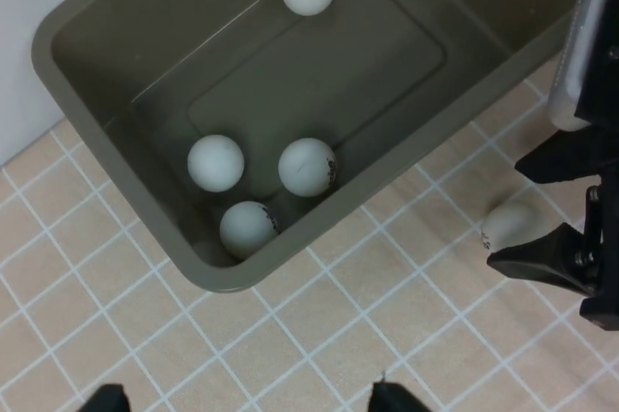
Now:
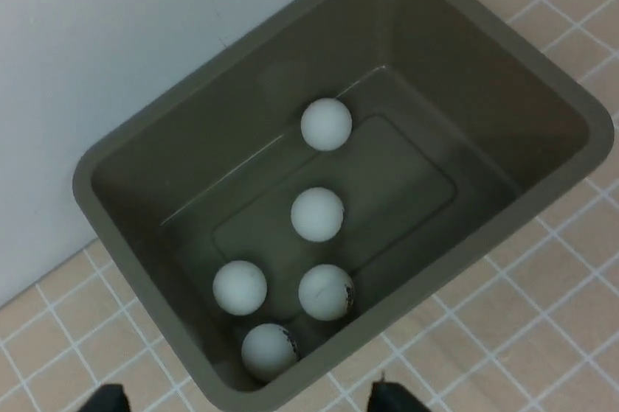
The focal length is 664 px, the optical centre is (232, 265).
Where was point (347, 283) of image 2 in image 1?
[330, 157]
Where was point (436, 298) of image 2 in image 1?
[419, 168]
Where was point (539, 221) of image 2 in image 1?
[528, 84]
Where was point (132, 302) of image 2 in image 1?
[105, 184]
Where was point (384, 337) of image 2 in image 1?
[366, 212]
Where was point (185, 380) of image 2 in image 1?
[163, 262]
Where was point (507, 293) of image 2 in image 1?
[494, 162]
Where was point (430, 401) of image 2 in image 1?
[412, 274]
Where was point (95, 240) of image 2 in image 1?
[62, 120]
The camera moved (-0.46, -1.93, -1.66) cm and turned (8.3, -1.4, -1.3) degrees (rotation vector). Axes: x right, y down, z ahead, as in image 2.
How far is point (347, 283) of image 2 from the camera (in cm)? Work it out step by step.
In image 1: (330, 157)
Lens distortion: small
Corrected for the turn = (330, 157) rotated by (-8.3, 1.4, 1.3) degrees = (347, 256)
Shift in y = 256 − 283 = -27 px
Pixels from centre = 256 − 265 = -9 px
Depth = (focal length × move down − pixels from centre × move ahead) ÷ shift = (664 × (-1.93) − (-9) × (-1.66)) ÷ (-27) = (-1281.52 − 14.94) ÷ (-27) = -1296.46 ÷ (-27) = 48.0 cm
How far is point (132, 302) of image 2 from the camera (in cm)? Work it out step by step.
In image 1: (105, 184)
Lens distortion: small
Corrected for the turn = (105, 184) rotated by (-8.3, 1.4, 1.3) degrees = (123, 278)
Shift in y = 278 − 302 = -24 px
Pixels from centre = 278 − 265 = 13 px
Depth = (focal length × move down − pixels from centre × move ahead) ÷ shift = (664 × (-1.93) − 13 × (-1.66)) ÷ (-24) = (-1281.52 − (-21.58)) ÷ (-24) = -1259.94 ÷ (-24) = 52.5 cm
